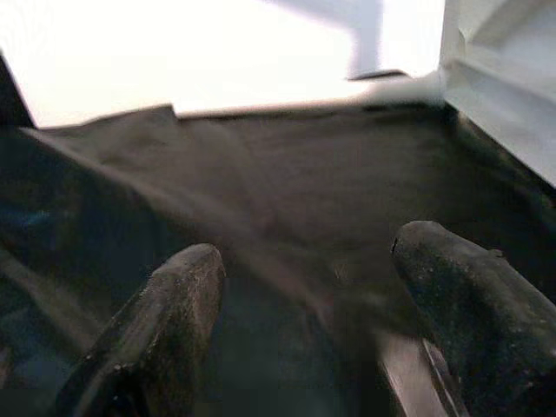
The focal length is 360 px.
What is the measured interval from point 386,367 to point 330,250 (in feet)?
0.313

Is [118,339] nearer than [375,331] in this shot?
Yes

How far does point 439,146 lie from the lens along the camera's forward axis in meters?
0.416

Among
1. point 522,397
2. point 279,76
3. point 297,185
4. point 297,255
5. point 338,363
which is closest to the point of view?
point 522,397

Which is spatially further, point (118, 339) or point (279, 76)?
point (279, 76)

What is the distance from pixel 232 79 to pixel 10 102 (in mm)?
271

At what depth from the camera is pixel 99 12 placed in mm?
413

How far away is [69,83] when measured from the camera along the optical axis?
0.432 meters

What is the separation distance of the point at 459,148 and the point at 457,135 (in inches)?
1.25

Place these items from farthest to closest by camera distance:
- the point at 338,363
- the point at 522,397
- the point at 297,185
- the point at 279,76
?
the point at 279,76 > the point at 297,185 > the point at 338,363 > the point at 522,397

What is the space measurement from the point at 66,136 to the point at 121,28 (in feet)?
0.495

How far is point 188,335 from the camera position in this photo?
0.073 m

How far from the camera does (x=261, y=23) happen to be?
1.508 feet

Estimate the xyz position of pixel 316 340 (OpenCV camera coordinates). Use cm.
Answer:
(1.8, 7.1, 18.9)

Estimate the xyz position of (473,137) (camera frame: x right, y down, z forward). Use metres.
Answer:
(0.228, -0.084, 0.418)

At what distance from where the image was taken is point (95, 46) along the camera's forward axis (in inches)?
16.72

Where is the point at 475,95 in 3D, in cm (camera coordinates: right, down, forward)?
(22.2, -13.0, 40.3)

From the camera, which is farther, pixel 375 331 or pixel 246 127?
pixel 246 127

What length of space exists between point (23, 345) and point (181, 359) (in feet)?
0.598

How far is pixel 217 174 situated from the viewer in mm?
377

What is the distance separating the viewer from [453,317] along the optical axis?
0.076 meters

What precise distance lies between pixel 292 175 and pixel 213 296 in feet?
0.919

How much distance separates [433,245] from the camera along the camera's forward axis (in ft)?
0.277
